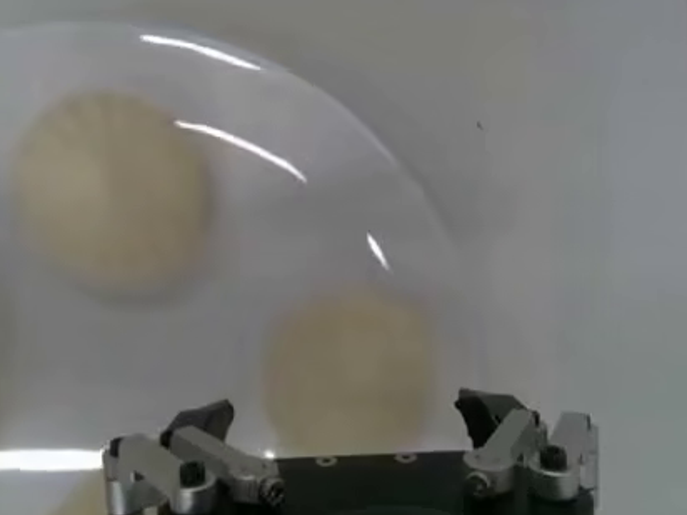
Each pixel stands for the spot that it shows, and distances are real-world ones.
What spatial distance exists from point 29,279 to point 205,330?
0.08 m

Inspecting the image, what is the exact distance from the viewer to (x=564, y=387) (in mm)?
281

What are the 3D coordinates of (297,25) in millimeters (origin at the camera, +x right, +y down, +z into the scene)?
(-23, -115, 279)

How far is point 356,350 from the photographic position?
0.828 ft

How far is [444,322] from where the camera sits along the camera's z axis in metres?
0.26

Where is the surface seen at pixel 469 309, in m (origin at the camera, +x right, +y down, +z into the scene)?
(0.061, 0.025, 0.271)

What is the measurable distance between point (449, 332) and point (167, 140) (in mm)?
156

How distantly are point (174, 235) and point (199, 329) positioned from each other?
0.140 ft

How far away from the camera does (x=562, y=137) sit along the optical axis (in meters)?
0.31

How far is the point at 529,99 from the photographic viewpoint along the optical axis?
0.999 ft

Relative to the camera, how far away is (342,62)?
281mm

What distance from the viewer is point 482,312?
0.28 metres

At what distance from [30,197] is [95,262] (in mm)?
38

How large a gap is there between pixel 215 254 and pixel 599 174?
0.691ft

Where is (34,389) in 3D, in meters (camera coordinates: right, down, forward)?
(-0.128, 0.054, 0.220)

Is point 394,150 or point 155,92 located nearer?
point 155,92

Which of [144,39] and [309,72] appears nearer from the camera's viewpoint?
[144,39]

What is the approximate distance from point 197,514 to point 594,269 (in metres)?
0.24

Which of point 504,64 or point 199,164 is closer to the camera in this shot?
point 199,164

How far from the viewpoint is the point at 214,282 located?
9.57 inches

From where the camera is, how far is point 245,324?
0.800 ft
